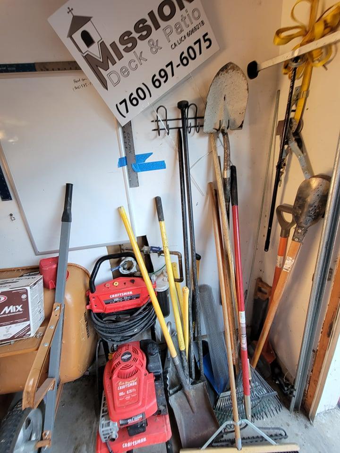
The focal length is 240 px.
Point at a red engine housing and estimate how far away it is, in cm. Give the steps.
Location: (129, 386)
Edge pixels: (126, 343), (132, 423)
Size in the image = sqrt((132 - 126)^2 + (423 - 343)^2) = 80 px
True size: about 36.3 cm
Depth = focal length * true size / size in the image = 240 * 36.3 / 80 = 108.9 cm
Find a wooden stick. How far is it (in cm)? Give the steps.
Location: (233, 277)
Edge pixels: (214, 133), (237, 447)
Size in the image = sqrt((237 - 214)^2 + (447 - 133)^2) = 315 px
True size: about 150.1 cm
Depth = focal length * true size / size in the image = 240 * 150.1 / 315 = 114.4 cm
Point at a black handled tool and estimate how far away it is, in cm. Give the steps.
Location: (190, 212)
Edge pixels: (182, 100), (201, 380)
Size in the image = sqrt((201 - 182)^2 + (380 - 100)^2) = 281 px
True size: about 141.5 cm
Depth = focal length * true size / size in the image = 240 * 141.5 / 281 = 120.9 cm
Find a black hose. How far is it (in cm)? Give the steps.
Location: (124, 323)
Edge pixels: (95, 330), (155, 316)
Size in the image = sqrt((155 - 95)^2 + (330 - 316)^2) = 62 px
True size: about 31.1 cm
Depth = focal length * true size / size in the image = 240 * 31.1 / 62 = 120.4 cm
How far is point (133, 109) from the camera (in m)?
1.071
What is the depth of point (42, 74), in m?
1.025
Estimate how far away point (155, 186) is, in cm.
126.3
